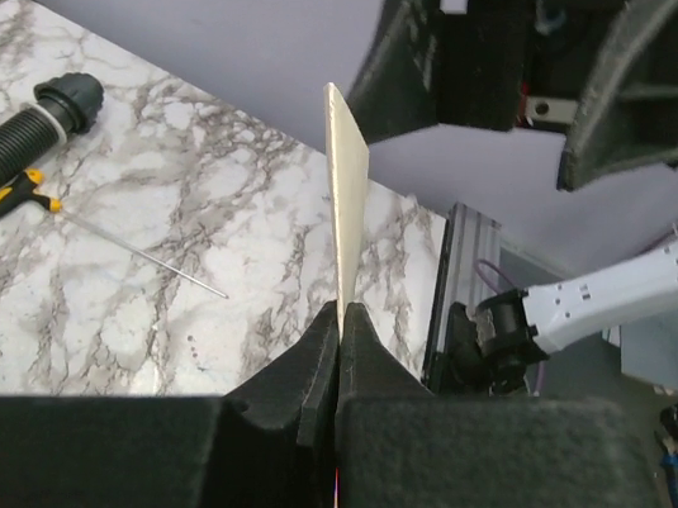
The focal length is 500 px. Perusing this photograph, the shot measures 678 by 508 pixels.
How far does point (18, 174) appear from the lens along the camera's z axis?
547 mm

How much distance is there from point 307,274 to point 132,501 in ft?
2.031

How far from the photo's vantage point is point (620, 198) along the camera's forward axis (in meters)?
0.747

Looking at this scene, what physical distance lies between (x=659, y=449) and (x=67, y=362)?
0.795 metres

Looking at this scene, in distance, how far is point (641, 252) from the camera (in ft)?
2.625

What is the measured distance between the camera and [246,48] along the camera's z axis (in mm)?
728

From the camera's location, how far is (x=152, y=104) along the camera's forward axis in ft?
2.311

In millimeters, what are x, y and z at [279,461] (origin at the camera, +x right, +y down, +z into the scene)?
(-6, 20, 49)

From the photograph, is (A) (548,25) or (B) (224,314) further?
(B) (224,314)

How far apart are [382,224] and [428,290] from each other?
0.406 ft

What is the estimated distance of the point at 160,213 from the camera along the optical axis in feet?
2.008

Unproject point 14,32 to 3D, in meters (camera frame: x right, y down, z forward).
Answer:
(-0.431, -0.295, 0.678)

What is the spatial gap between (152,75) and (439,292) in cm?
52.6

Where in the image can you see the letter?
(345, 199)

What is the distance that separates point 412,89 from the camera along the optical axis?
212mm

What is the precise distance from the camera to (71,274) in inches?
20.78

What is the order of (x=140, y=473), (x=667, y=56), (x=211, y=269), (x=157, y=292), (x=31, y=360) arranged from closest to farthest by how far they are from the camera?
1. (x=140, y=473)
2. (x=667, y=56)
3. (x=31, y=360)
4. (x=157, y=292)
5. (x=211, y=269)

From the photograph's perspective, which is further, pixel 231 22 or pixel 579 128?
pixel 231 22
